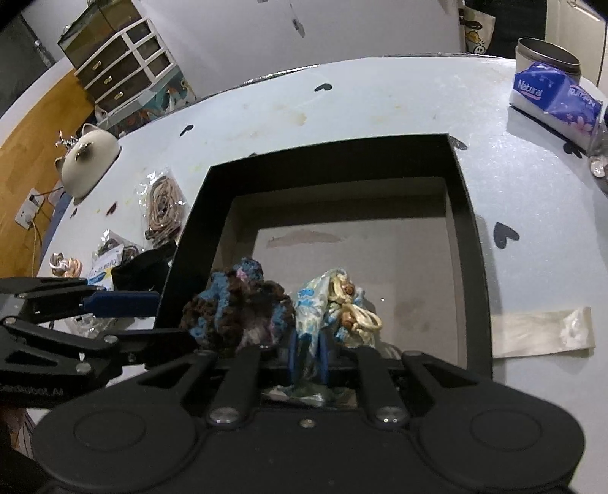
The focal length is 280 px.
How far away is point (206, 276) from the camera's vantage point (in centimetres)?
21.8

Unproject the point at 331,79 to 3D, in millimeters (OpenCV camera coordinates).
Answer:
(33, -291, 377)

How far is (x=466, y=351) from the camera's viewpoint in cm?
14.4

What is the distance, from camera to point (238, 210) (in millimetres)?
264

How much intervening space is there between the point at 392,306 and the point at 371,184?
101mm

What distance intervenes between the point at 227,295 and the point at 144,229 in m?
0.258

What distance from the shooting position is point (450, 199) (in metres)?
0.189

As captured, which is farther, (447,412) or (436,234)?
(436,234)

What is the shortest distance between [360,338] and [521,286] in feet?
0.450

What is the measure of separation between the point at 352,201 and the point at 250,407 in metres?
0.210

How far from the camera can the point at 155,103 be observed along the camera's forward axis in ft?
2.779

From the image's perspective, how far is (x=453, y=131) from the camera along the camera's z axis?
0.843ft

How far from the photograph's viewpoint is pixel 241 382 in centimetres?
6.9

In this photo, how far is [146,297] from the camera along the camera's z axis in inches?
7.19

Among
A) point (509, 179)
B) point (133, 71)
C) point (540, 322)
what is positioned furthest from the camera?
point (133, 71)

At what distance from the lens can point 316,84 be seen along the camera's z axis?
0.380 metres

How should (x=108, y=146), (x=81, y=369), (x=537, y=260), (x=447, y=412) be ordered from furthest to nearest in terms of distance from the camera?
(x=108, y=146) > (x=537, y=260) > (x=81, y=369) > (x=447, y=412)

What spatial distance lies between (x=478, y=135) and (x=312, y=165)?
0.636ft

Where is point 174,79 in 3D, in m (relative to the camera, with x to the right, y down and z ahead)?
(-0.582, -0.791, 0.914)

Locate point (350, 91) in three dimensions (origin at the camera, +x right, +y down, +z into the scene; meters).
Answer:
(0.057, -0.245, 0.344)

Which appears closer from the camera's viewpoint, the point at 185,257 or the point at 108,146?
the point at 185,257

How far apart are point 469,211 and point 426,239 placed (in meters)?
0.070

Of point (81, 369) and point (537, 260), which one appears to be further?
point (537, 260)
